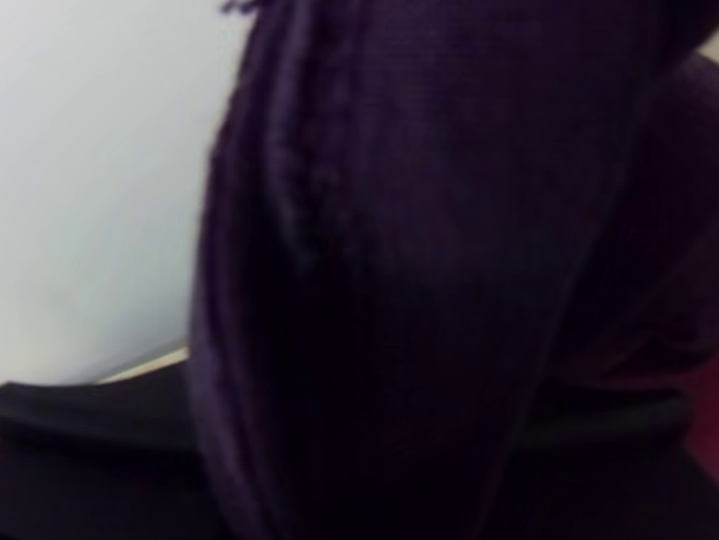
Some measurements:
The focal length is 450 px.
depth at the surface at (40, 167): 0.30 meters
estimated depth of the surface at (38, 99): 0.24 meters
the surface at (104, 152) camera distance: 0.30 meters
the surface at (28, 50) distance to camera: 0.21 meters
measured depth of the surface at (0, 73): 0.22 meters
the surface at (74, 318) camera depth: 0.53 meters
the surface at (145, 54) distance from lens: 0.24 meters
